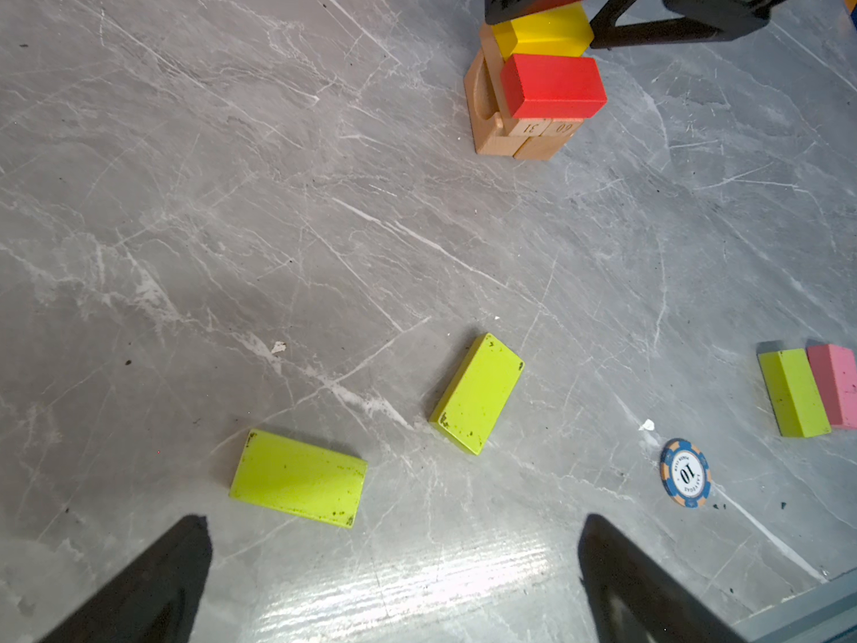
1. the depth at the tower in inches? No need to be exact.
9 inches.
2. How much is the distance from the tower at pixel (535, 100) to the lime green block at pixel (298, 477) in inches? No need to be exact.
9 inches.
